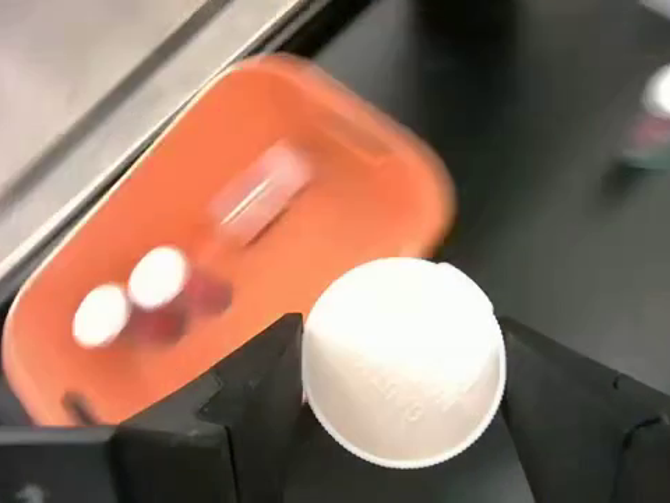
Of the orange bin and the white cap at (105, 309), the one farther from the camera is the orange bin.
The white cap at (105, 309) has a width of 3.5 cm.
